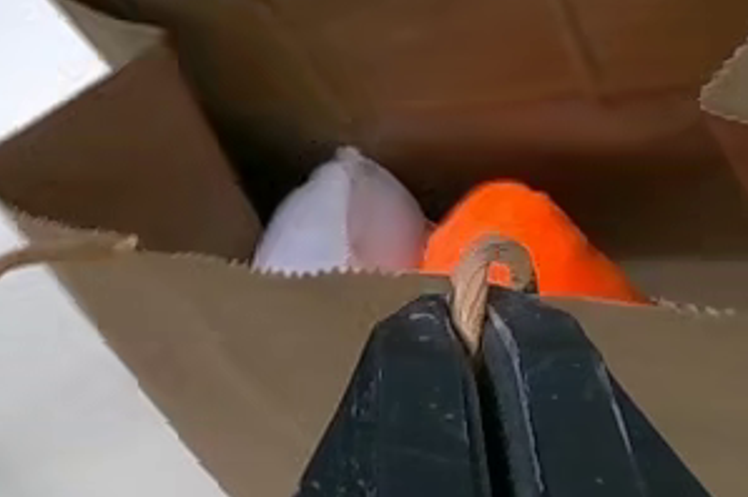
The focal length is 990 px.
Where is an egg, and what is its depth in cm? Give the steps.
Pixel: (342, 217)
Edges: (277, 209), (420, 209)
Apparent size = 420 - 277 = 143 px
Actual size ≈ 4.4 cm
Distance from the camera = focal length · actual size / apparent size = 990 · 4.4 / 143 = 30.5 cm
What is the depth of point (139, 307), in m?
0.20
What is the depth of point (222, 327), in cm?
19.5
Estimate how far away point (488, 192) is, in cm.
27.7
